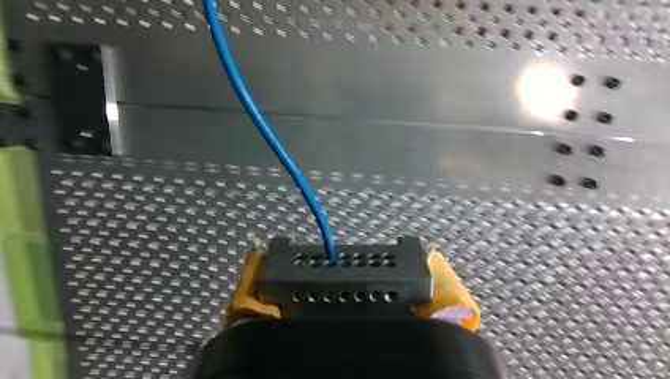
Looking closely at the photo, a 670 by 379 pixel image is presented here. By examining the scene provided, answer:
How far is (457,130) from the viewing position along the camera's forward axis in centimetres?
43.5

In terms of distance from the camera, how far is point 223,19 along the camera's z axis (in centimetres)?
41.2

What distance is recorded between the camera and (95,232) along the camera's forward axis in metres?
0.483

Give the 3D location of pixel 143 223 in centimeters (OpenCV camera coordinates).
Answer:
(-19.4, 2.1, 47.7)

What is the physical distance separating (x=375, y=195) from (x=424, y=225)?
2.25 inches

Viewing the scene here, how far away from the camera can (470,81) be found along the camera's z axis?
1.381 ft

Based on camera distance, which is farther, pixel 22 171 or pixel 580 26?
pixel 22 171

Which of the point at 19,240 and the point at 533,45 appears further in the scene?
the point at 19,240

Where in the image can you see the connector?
[345,269]

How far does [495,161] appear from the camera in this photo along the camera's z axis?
44.3cm

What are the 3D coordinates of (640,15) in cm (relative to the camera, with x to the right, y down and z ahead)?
(25.5, -15.8, 39.9)

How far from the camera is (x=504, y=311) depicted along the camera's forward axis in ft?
1.613

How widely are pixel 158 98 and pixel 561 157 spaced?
373 mm

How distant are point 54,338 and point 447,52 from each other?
508 mm

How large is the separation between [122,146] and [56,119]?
0.209 feet

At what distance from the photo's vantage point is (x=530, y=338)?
1.641 feet

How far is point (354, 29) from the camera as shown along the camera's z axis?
16.17 inches
